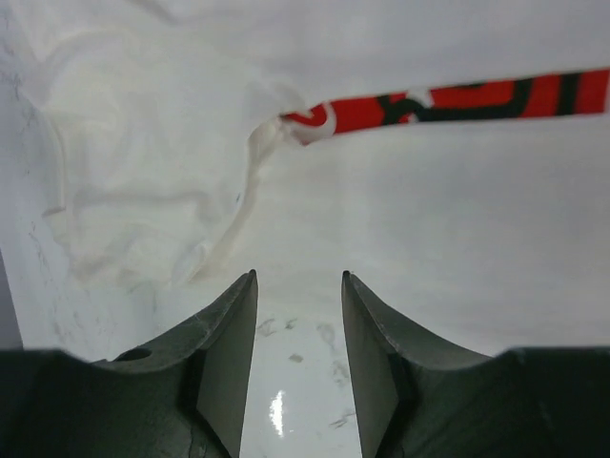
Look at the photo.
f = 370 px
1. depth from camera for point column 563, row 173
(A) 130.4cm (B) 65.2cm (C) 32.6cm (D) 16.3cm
D
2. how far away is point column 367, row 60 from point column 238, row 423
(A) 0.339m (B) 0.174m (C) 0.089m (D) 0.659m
B
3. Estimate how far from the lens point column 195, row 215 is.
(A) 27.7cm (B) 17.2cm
A
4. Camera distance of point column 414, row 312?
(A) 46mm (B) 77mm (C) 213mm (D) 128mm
C
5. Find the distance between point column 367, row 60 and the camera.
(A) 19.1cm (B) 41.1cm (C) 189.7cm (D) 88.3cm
A
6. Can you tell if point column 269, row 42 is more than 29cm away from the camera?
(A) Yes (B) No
B
